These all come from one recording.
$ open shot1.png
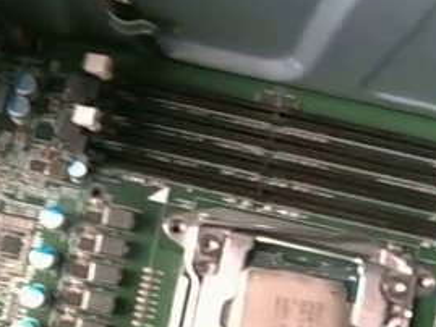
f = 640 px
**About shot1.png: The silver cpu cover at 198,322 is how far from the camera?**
22.5 centimetres

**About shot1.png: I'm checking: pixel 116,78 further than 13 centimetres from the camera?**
Yes

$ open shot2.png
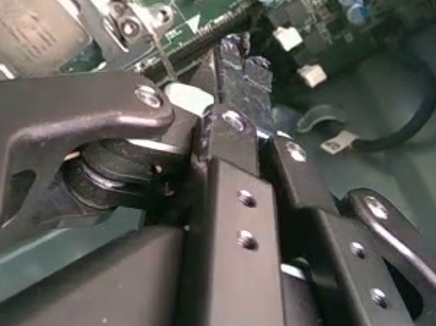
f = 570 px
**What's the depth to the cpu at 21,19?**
22.1 centimetres

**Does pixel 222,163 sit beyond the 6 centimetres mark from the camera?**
Yes

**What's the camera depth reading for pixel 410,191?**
18.7 centimetres

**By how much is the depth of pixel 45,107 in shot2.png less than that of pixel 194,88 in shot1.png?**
15.6 centimetres

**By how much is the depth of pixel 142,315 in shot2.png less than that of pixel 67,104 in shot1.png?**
17.2 centimetres

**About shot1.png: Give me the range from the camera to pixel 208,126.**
24.5 centimetres

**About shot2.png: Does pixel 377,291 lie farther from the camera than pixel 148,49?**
No

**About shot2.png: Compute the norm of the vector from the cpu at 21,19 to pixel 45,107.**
14.6 centimetres

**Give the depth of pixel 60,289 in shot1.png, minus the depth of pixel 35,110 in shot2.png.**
13.9 centimetres

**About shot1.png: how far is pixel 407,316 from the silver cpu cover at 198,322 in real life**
7.6 centimetres

